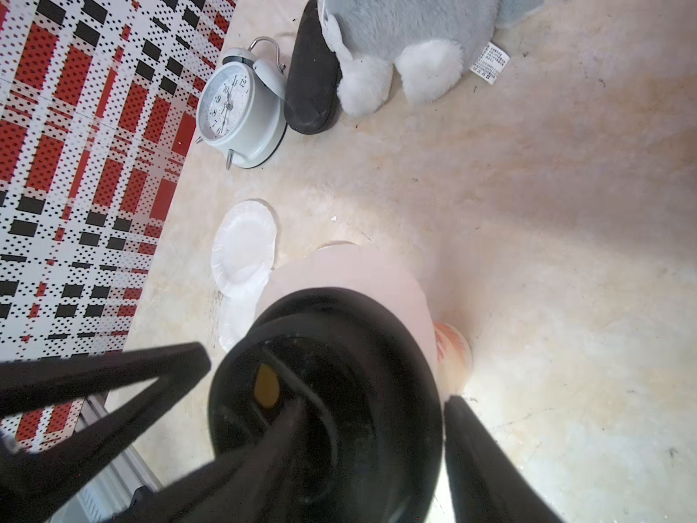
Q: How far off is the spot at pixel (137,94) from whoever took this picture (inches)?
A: About 18.8 in
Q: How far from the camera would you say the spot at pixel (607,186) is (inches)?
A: About 8.1 in
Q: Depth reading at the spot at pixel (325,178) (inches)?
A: About 13.7 in
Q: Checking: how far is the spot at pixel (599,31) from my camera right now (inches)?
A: About 8.7 in
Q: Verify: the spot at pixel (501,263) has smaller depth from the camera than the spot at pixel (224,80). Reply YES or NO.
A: YES
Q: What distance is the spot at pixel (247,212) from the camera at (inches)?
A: About 15.9 in
